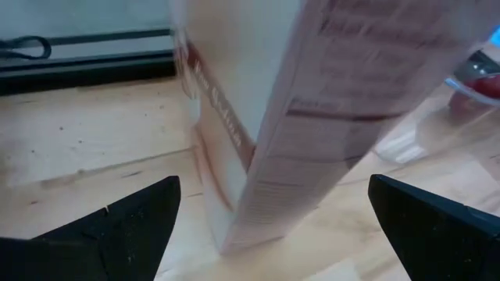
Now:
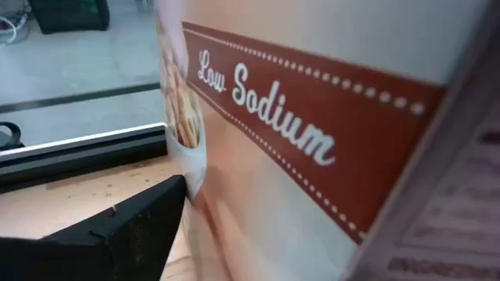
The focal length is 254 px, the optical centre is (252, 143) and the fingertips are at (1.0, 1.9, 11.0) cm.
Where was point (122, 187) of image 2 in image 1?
[138, 96]
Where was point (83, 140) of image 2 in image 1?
[101, 54]
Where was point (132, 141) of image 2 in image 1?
[144, 60]
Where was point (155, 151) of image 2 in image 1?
[164, 70]
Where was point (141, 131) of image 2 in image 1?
[152, 52]
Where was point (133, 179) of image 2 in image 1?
[147, 91]
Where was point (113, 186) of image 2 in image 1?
[131, 95]
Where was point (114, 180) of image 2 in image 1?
[132, 90]
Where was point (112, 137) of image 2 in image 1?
[127, 55]
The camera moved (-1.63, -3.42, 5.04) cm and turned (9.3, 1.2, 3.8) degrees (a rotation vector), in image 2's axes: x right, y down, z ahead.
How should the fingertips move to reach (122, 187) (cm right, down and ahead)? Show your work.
Match in image 1: (138, 96)
Lens distortion: small
Corrected for the turn = (138, 96) rotated by (-9.3, -1.2, -3.8) degrees = (132, 145)
Disparity in y = 145 - 187 = -42 px
Pixels from centre = 145 - 143 = 2 px
Depth = (focal length · move down - pixels from centre · move ahead) / disparity = (254 · (-3.42) - 2 · 5.04) / (-42) = (-868.68 - 10.08) / (-42) = -878.76 / (-42) = 20.9 cm
Right of the camera = (x - centre x) · depth / focal length = (122 - 252) · 20.9 / 254 = -10.7 cm
Down from the camera = (y - centre y) · depth / focal length = (187 - 143) · 20.9 / 254 = 3.6 cm
From the fingertips = (right, down, depth) - fingertips = (-10.7, 3.6, 20.9) - (1.0, 1.9, 11.0) = (-11.7, 1.7, 9.9) cm
Is that point where the fingertips would close? no
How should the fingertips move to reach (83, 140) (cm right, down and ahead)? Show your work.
Match in image 1: (101, 54)
Lens distortion: small
Corrected for the turn = (101, 54) rotated by (-9.3, -1.2, -3.8) degrees = (96, 107)
Disparity in y = 107 - 140 = -33 px
Pixels from centre = 107 - 143 = -36 px
Depth = (focal length · move down - pixels from centre · move ahead) / disparity = (254 · (-3.42) - (-36) · 5.04) / (-33) = (-868.68 - (-181.44)) / (-33) = -687.24 / (-33) = 20.8 cm
Right of the camera ≈ -14.0 cm
Down from the camera ≈ -0.3 cm
From the fingertips = (right, down, depth) - fingertips = (-14.0, -0.3, 20.8) - (1.0, 1.9, 11.0) = (-15.0, -2.2, 9.8) cm
Is that point where the fingertips would close? no
